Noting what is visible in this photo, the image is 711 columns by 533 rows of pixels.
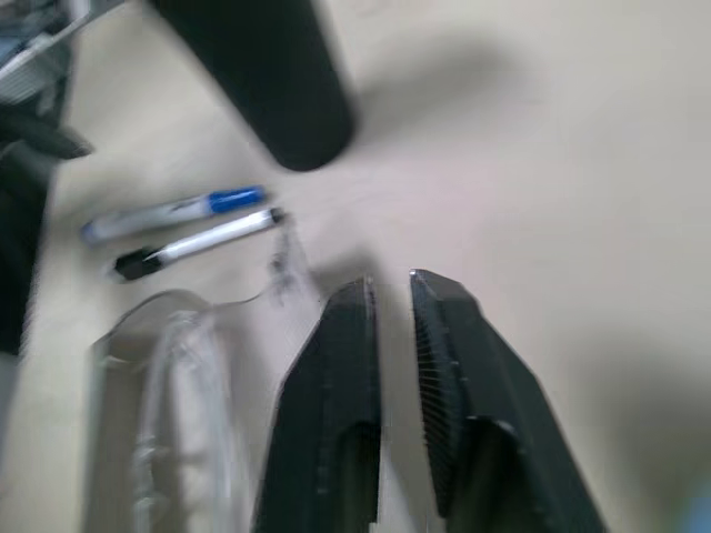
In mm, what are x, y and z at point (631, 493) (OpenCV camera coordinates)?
(76, 61, 116)

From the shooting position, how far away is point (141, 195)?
11.64 inches

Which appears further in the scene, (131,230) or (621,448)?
(131,230)

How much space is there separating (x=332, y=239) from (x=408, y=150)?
62mm

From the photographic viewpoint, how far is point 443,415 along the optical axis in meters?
0.064

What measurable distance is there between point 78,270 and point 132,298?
6.5cm

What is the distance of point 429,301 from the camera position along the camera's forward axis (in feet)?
0.266

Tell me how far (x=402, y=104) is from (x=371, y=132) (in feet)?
0.079

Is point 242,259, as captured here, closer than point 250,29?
No

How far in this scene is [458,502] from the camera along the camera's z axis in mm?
66

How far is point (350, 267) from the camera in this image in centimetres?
19.8

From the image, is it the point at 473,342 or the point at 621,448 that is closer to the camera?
the point at 473,342

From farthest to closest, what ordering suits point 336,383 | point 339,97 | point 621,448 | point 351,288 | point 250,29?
point 339,97
point 250,29
point 621,448
point 351,288
point 336,383

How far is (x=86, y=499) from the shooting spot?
0.524 ft

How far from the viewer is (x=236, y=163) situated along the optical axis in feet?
0.896

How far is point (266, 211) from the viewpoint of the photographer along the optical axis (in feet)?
0.763

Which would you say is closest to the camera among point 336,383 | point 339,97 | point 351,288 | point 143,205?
point 336,383

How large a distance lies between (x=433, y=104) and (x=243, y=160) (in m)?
0.119

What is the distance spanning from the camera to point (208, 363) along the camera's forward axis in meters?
0.193

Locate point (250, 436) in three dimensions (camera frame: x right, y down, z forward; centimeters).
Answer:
(-3.8, 6.7, 17.0)

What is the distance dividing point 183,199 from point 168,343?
0.106 meters

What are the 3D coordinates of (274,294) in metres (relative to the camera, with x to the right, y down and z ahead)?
(-0.034, 0.013, 0.204)
